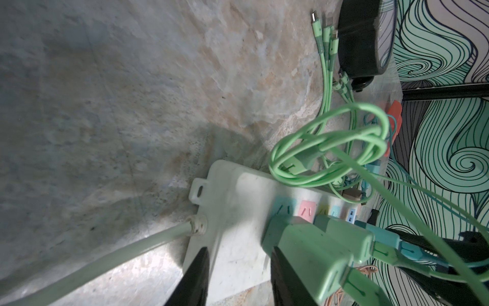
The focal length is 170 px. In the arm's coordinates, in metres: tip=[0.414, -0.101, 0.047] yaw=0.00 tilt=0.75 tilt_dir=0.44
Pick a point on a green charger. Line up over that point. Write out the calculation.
Green charger: pixel (304, 254)
Spot straight below the gripper: (228, 247)
Error right in the picture ≈ 0.032 m
Error up in the picture ≈ -0.003 m
Picture right, in the arm's axes = (cos(yaw), sin(yaw)) = (cos(0.00), sin(0.00)) = (1.000, 0.000)
Picture up, in the arm's axes = (-sin(yaw), cos(yaw)) = (0.000, 1.000)
Move = error right × picture right + error up × picture up = 0.032 × (1.000, 0.000) + (-0.003) × (0.000, 1.000) = (0.032, -0.003) m
Target = tip + move = (0.414, -0.101) + (0.032, -0.003) = (0.446, -0.104) m
Distance to move = √(0.032² + (-0.003)²) = 0.032 m
Already lined up (within 0.02 m)? 0.032 ≥ 0.02, so no
